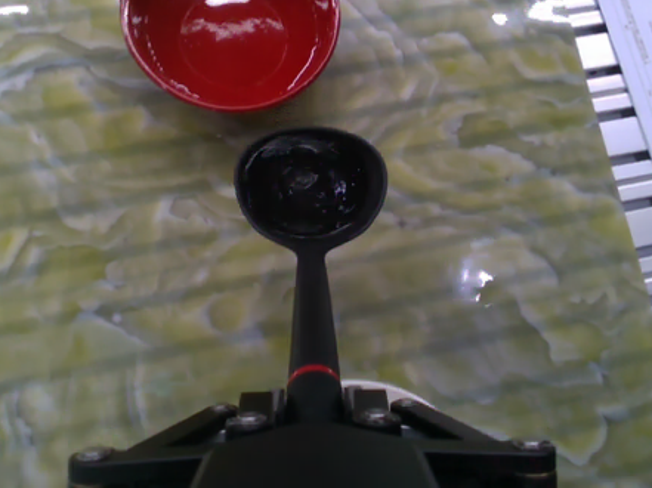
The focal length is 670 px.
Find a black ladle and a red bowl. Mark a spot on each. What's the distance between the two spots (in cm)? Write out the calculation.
Black ladle: at (311, 179), depth ≈ 30.0 cm
Red bowl: at (228, 17), depth ≈ 54.3 cm
Difference in the image plane ≈ 16.2 cm
Depth difference = 54.3 - 30.0 = 24.3 cm
Straight-line distance = √(difference in the image plane² + depth difference²) = √(16.2² + 24.3²) = 29.2 cm
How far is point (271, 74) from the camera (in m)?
0.54
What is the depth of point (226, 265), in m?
0.51
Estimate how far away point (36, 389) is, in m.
0.48
